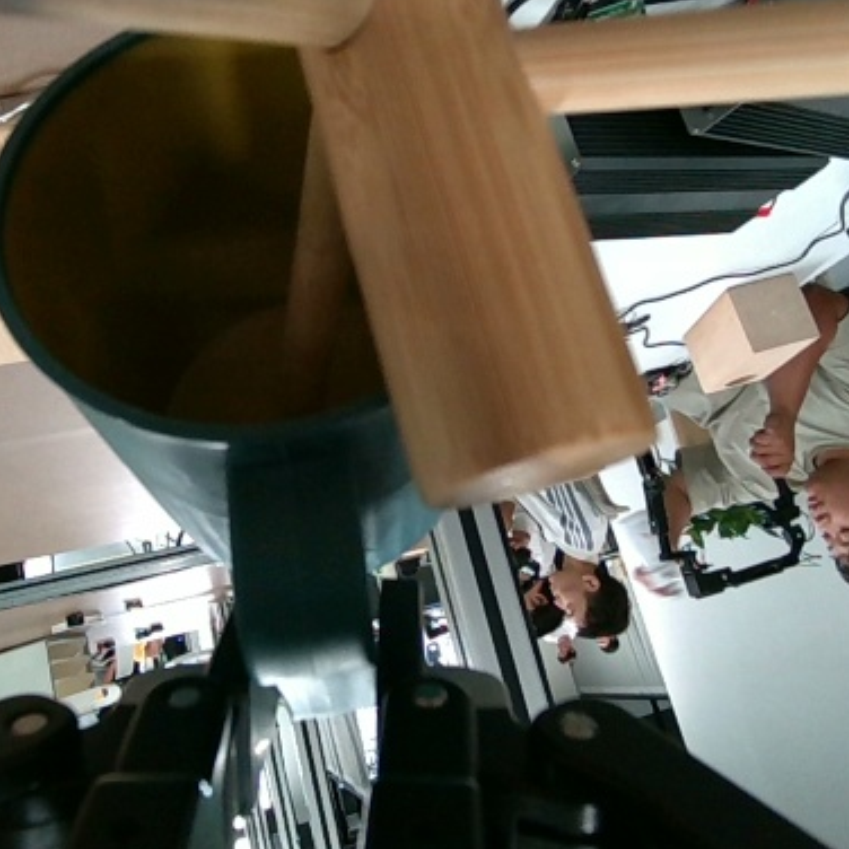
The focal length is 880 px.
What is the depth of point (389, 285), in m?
0.09
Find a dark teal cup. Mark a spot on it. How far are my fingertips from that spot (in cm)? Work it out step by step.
Where the fingertips would meet: pixel (327, 661), depth: about 16.4 cm
Dark teal cup: pixel (141, 213), depth: about 16.1 cm
Ahead = object depth - fingertip depth = 16.1 - 16.4 = -0.3 cm
Right of the fingertips: about -3.4 cm
Down from the fingertips: about -8.4 cm
Straight-line distance = sqrt(ahead^2 + right^2 + down^2) = sqrt((-0.3)^2 + (-3.4)^2 + (-8.4)^2) = 9.1 cm
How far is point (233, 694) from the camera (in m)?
0.12
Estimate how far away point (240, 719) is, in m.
0.13
